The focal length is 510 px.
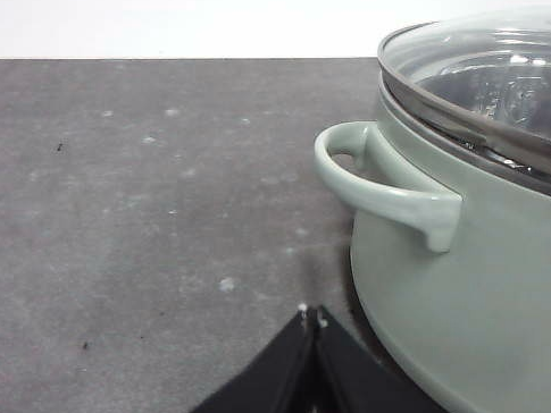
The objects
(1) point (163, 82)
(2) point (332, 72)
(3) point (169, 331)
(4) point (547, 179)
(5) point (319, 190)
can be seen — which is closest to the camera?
(4) point (547, 179)

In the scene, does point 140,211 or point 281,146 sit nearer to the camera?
point 140,211

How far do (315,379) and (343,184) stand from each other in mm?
87

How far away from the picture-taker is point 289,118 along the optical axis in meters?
0.555

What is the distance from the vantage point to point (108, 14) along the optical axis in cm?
70.0

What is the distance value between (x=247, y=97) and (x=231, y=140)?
0.121m

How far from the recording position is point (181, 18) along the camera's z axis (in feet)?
2.343

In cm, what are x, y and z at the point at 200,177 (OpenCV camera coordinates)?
(-6.3, -2.4, 44.2)

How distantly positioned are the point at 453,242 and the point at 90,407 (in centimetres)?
18.5

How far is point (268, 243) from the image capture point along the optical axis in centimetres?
36.3

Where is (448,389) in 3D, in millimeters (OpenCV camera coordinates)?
(76, 81, 221)

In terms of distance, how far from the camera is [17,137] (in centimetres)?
50.4

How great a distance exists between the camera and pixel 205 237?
1.207 ft

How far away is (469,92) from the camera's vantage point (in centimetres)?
30.0

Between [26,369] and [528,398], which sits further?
[26,369]

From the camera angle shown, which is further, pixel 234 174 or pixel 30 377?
pixel 234 174

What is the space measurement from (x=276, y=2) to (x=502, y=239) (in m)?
0.624

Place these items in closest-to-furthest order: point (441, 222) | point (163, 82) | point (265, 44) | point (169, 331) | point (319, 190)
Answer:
point (441, 222) → point (169, 331) → point (319, 190) → point (163, 82) → point (265, 44)

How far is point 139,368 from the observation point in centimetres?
26.9

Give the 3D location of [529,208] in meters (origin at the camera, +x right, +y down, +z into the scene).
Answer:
(0.081, 0.001, 0.160)

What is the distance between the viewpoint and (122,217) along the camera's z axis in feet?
1.276

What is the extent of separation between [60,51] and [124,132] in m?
0.273

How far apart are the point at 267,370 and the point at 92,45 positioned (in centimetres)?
71.0
